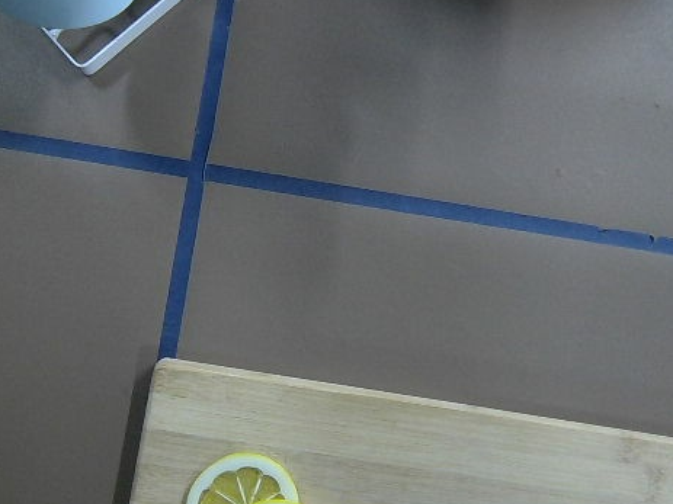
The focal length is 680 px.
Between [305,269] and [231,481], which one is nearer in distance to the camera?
[231,481]

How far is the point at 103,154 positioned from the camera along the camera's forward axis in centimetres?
37.3

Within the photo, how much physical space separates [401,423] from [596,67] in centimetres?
23.5

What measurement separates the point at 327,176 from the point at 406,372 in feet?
0.391

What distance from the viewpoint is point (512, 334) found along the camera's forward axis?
388 millimetres

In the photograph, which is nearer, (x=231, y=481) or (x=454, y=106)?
(x=231, y=481)

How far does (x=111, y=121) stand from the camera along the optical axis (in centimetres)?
37.4

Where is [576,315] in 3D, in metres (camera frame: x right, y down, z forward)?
(0.137, 0.037, 0.392)

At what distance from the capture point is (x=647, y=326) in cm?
39.5

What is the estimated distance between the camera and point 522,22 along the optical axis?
398 millimetres

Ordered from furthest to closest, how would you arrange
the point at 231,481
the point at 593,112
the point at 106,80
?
the point at 593,112
the point at 106,80
the point at 231,481

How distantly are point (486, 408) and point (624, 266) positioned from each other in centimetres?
11.6

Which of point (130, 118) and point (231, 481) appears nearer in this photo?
point (231, 481)

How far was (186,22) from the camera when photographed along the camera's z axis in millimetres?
381

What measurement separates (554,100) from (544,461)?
204 mm

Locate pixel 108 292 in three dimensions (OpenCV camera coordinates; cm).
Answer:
(-12.5, 2.2, 36.8)

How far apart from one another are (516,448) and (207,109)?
0.829 ft

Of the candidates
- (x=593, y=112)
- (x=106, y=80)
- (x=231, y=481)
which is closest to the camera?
(x=231, y=481)

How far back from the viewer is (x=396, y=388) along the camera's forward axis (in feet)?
1.246

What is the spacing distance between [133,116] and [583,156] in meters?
0.259

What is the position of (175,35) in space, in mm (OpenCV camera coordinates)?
(-91, -123, 380)

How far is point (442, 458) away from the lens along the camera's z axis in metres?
0.365

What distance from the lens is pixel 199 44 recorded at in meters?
0.381
